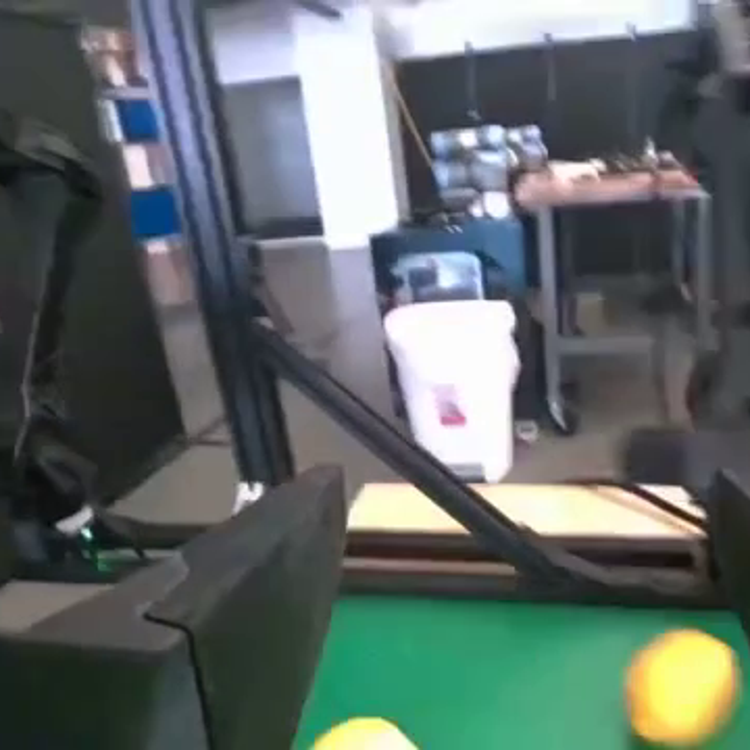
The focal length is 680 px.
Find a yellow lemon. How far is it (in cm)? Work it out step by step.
Position in the image: (684, 678)
Endpoints: (626, 688), (738, 688)
Span in pixels = 738 - 626 = 112 px
True span ≈ 6.7 cm
Distance from the camera = focal length × true span / span in pixels = 680 × 6.7 / 112 = 40.7 cm
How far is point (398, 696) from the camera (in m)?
0.448
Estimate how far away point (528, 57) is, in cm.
367.4
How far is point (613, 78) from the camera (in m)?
3.632
